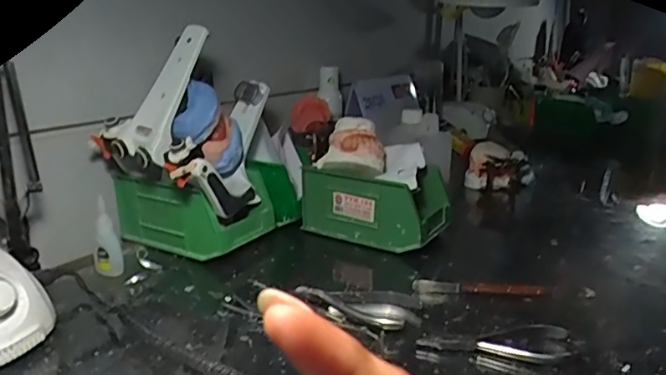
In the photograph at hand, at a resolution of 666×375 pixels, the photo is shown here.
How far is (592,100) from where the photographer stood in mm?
1214

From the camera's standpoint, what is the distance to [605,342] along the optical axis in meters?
0.442

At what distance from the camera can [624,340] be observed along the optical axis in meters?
0.452

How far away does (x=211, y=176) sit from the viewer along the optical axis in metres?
0.542

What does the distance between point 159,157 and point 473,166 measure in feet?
1.731

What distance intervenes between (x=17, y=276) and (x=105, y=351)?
0.310 feet

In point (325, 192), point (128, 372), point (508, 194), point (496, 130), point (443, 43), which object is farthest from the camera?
point (443, 43)

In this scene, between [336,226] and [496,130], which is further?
[496,130]

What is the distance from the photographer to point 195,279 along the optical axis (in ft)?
1.849

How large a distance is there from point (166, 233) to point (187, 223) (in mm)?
44

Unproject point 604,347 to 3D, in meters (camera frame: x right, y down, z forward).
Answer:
(0.221, 0.131, 0.434)

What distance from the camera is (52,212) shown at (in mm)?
602

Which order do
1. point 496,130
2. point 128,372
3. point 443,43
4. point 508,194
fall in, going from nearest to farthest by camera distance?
point 128,372 → point 508,194 → point 496,130 → point 443,43

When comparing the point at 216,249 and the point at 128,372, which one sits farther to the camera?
the point at 216,249

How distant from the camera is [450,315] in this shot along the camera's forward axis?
1.618ft

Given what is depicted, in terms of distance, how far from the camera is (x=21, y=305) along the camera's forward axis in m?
0.425

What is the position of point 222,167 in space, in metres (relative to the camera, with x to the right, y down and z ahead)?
(-0.127, -0.023, 0.614)

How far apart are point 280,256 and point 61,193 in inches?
10.18

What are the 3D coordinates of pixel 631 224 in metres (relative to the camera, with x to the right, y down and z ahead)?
(0.390, 0.049, 0.697)

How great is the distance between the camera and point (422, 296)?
1.744ft

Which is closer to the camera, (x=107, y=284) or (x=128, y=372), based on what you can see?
(x=128, y=372)

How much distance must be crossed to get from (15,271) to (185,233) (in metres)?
0.191

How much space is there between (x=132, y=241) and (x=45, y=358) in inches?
9.56
